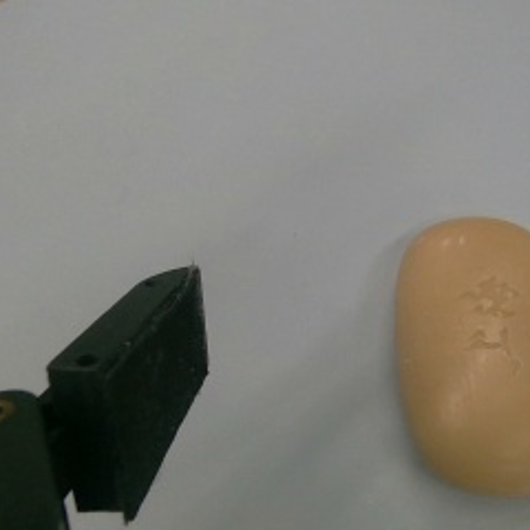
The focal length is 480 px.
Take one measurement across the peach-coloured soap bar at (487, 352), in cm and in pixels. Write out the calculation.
Actual size ≈ 8.8 cm
Endpoints: (463, 220), (513, 496)
Size in pixels = √((513 - 463)² + (496 - 220)²) = 280 px
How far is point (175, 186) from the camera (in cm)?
21.2
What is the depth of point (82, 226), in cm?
20.4
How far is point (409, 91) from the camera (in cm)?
23.3
